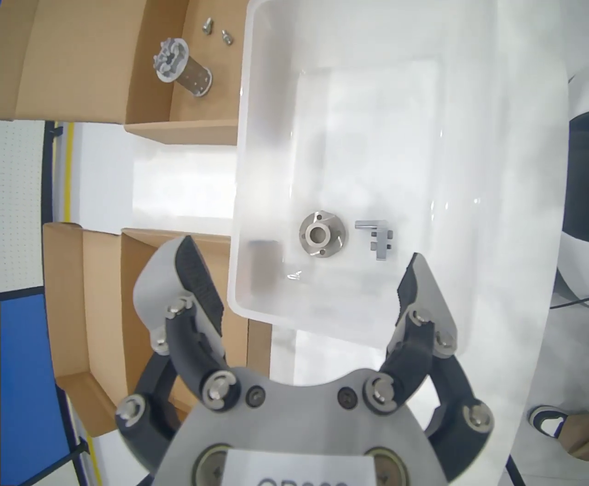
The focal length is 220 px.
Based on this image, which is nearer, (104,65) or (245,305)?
(245,305)

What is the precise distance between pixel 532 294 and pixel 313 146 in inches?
10.70

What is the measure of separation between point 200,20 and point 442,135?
381 mm

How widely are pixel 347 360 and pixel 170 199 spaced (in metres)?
0.338

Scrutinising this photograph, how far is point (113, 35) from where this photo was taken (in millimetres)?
266

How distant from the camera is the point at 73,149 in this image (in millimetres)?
1284

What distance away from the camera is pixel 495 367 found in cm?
20.6

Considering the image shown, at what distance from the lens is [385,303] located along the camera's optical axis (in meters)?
0.241

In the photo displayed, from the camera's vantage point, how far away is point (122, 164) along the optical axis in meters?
1.123

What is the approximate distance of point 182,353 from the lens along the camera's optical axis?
7.1 centimetres

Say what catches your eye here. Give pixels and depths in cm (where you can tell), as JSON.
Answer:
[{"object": "round metal flange", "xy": [321, 232], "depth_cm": 24.8}, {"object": "clear plastic tray", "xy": [258, 138]}, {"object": "small stepped bracket", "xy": [378, 238], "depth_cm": 23.4}]

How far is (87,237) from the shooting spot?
0.359 meters

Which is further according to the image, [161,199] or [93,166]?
[93,166]

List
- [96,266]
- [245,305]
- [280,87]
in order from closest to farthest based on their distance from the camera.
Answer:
[245,305]
[280,87]
[96,266]

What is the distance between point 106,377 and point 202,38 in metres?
0.557

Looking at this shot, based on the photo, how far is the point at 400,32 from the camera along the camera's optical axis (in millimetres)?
223

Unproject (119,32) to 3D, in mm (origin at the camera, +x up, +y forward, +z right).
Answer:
(287, 267, -233)

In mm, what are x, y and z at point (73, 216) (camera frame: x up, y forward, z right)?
(172, 1281, -1345)
